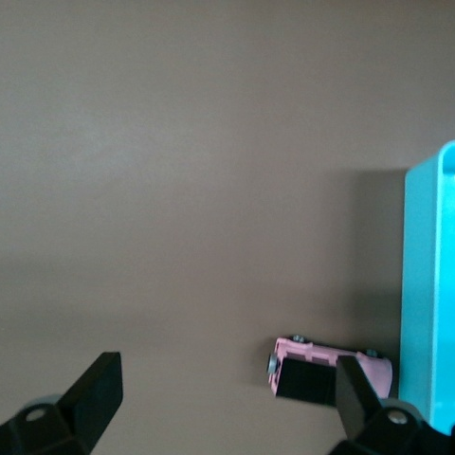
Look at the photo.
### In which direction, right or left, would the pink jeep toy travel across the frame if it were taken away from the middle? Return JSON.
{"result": "right"}

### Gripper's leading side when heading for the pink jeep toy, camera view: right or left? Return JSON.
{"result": "right"}

